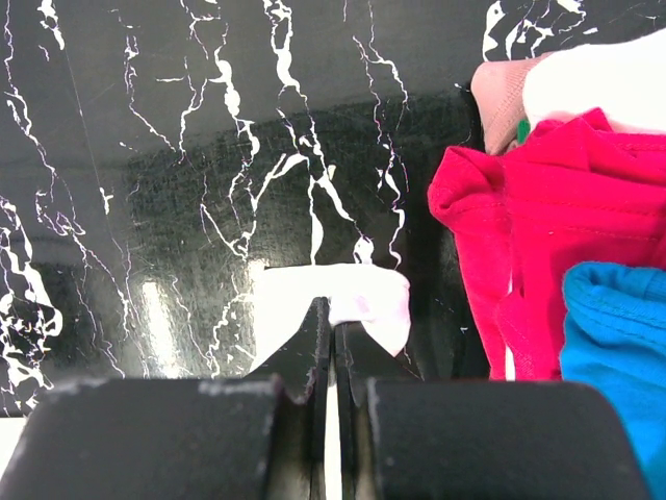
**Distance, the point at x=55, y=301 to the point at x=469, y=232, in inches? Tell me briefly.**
That's roughly 10 in.

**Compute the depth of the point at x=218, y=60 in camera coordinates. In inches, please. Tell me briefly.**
9 in.

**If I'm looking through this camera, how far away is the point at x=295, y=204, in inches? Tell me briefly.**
The camera is 9 in from the point at x=295, y=204.

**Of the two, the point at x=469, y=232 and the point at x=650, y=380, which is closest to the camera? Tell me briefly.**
Looks like the point at x=650, y=380.

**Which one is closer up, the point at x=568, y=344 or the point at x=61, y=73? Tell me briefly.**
The point at x=568, y=344 sits closer.

